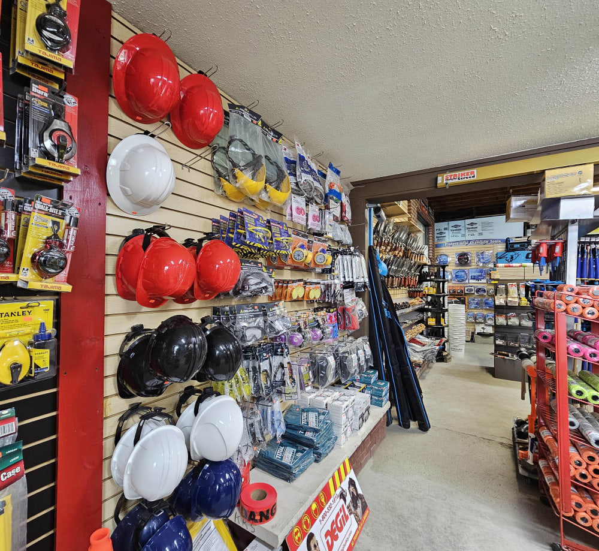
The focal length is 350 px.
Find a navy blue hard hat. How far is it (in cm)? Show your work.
Position in the image: (218, 489)
Opposite edges: (211, 518), (225, 459)
Apparent span = √((225 − 211)² + (518 − 459)²) = 61 px
True span ≈ 20.3 cm
Distance = focal length × true span ÷ apparent span = 350 × 20.3 ÷ 61 = 116.5 cm
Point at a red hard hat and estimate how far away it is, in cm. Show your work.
Position in the image: (146, 78)
Opposite edges: (142, 33), (150, 123)
Apparent span = √((150 − 142)² + (123 − 33)²) = 90 px
True span ≈ 30.2 cm
Distance = focal length × true span ÷ apparent span = 350 × 30.2 ÷ 90 = 117.4 cm
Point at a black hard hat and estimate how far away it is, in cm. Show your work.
Position in the image: (177, 349)
Opposite edges: (171, 381), (183, 315)
Apparent span = √((183 − 171)² + (381 − 315)²) = 67 px
True span ≈ 20.4 cm
Distance = focal length × true span ÷ apparent span = 350 × 20.4 ÷ 67 = 106.6 cm
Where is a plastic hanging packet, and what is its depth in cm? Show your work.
Position in the image: (245, 151)
Opposite edges: (239, 105), (253, 198)
Apparent span = √((253 − 239)² + (198 − 105)²) = 94 px
True span ≈ 42.6 cm
Distance = focal length × true span ÷ apparent span = 350 × 42.6 ÷ 94 = 158.6 cm
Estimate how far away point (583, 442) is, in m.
1.686
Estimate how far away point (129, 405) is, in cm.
123.9
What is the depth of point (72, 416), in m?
1.063
